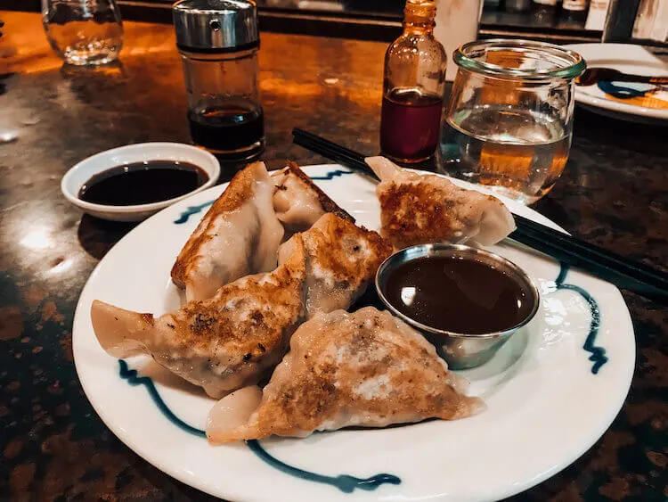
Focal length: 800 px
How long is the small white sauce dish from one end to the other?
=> Along its longest axis, the small white sauce dish measures 9.4 centimetres.
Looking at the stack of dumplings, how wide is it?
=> The stack of dumplings is approximately 13.5 centimetres in width.
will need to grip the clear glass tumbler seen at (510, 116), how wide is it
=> The estimated width of the clear glass tumbler seen at (510, 116) is 8.7 centimetres.
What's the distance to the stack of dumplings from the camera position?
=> Along the camera's viewing axis, the stack of dumplings is 33.4 centimetres out.
